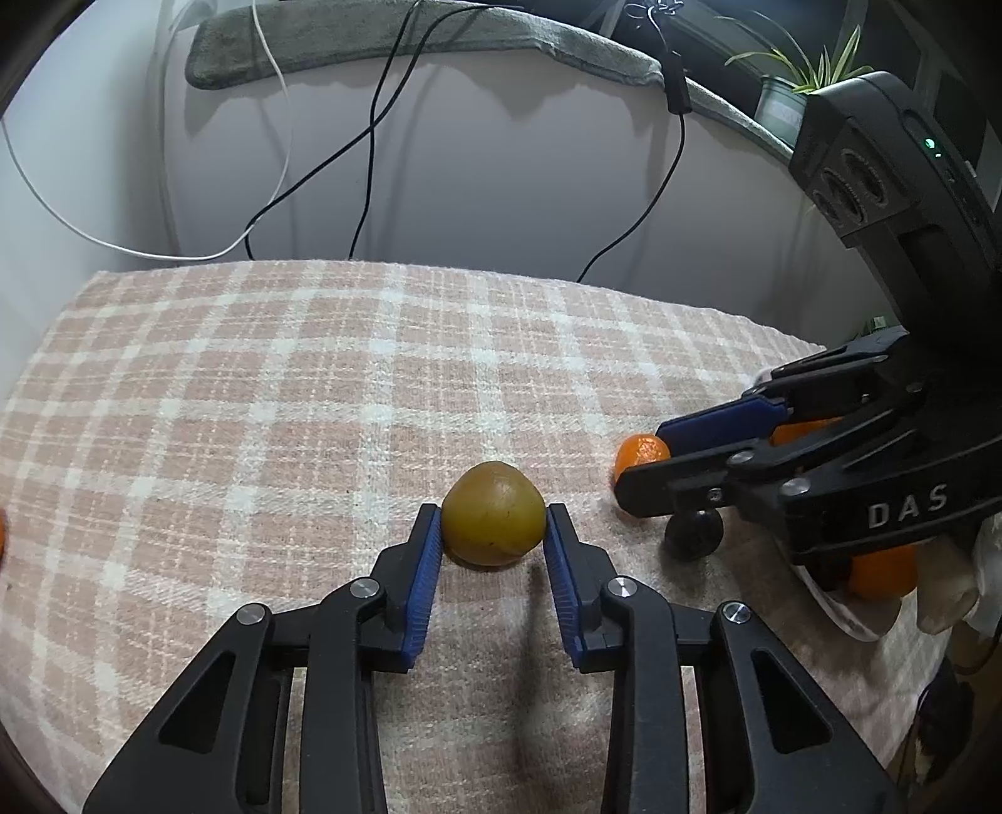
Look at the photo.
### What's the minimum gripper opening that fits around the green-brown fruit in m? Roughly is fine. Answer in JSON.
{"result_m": 0.03}

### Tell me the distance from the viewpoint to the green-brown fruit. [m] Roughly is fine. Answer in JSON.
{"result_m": 0.11}

